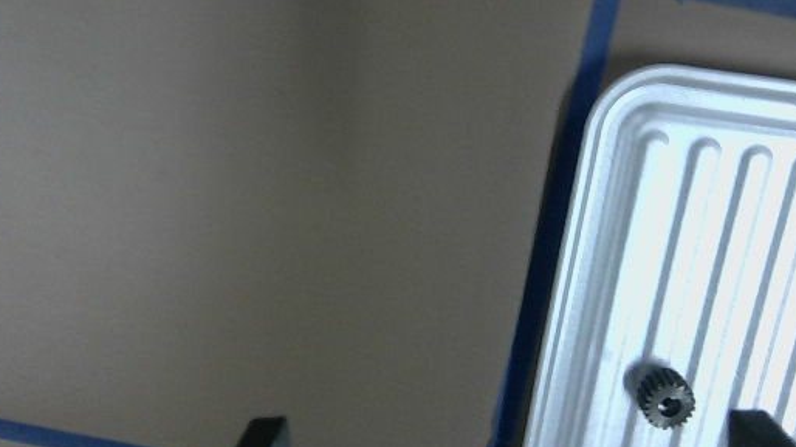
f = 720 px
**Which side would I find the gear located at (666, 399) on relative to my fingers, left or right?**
right

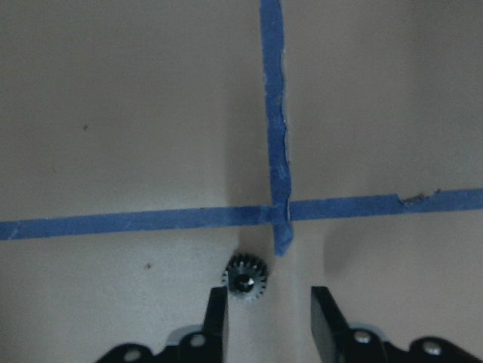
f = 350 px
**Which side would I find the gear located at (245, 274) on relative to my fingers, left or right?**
left

